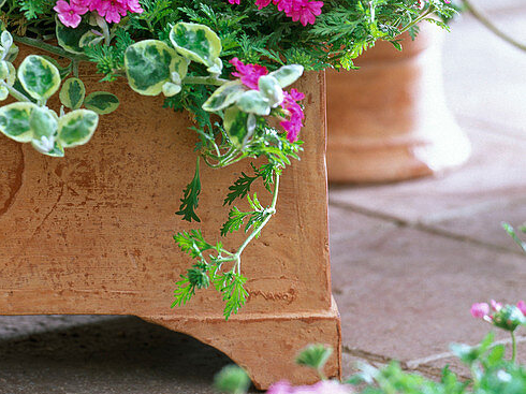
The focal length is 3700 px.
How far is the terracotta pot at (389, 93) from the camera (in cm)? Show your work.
Endpoints: (422, 24), (422, 177)
Physical span ≈ 12.2 cm
Span in pixels = 177 - 24 = 153 px
Depth = focal length * physical span / span in pixels = 3700 * 12.2 / 153 = 295.0 cm
